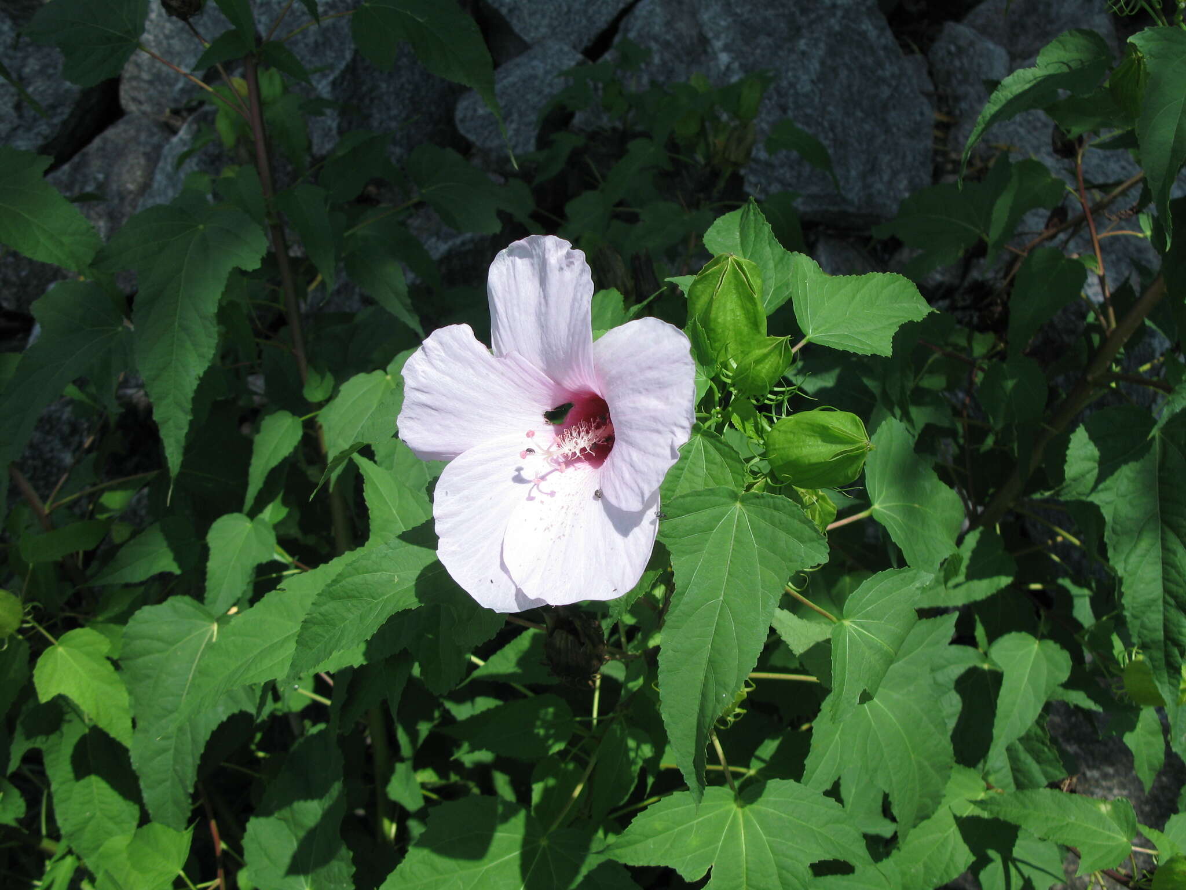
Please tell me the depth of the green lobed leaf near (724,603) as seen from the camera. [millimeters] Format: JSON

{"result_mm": 345}

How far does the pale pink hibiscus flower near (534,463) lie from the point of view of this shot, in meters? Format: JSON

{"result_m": 0.382}

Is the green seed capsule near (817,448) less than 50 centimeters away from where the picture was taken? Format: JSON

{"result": true}

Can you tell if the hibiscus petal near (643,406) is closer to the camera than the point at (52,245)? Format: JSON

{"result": true}

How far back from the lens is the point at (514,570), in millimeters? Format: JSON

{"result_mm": 351}

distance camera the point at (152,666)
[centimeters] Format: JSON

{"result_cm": 53.2}

